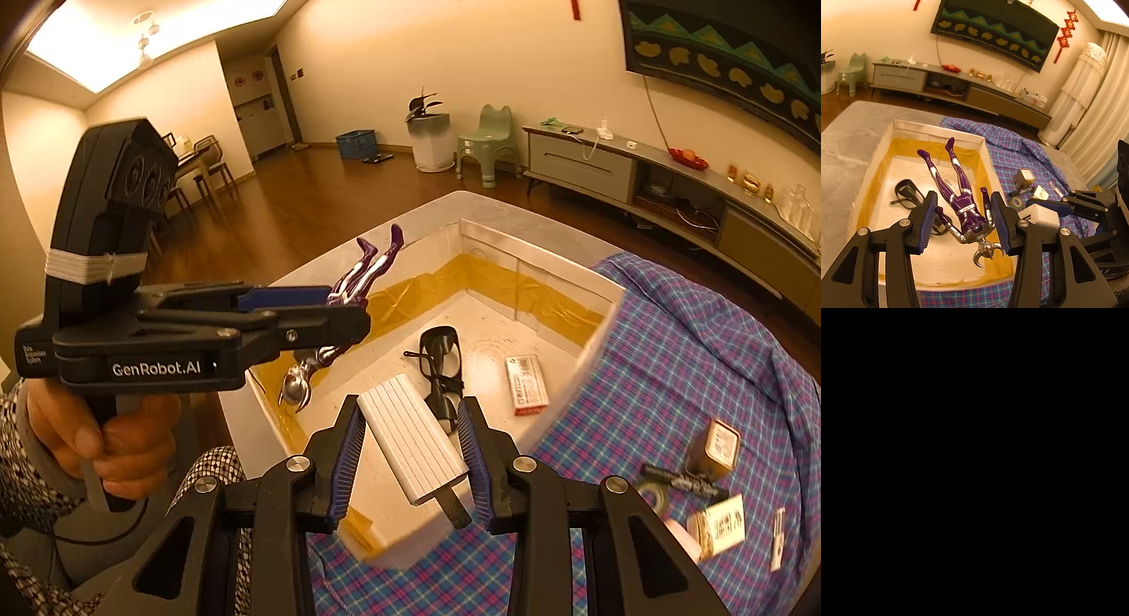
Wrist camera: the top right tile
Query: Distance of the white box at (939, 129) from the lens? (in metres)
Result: ~0.32 m
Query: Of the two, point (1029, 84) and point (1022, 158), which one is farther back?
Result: point (1029, 84)
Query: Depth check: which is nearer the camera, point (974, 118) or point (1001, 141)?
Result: point (1001, 141)
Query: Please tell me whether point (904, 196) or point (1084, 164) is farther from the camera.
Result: point (1084, 164)
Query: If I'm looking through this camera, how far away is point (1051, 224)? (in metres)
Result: ~0.12 m
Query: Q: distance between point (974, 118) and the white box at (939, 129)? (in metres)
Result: ~1.45 m
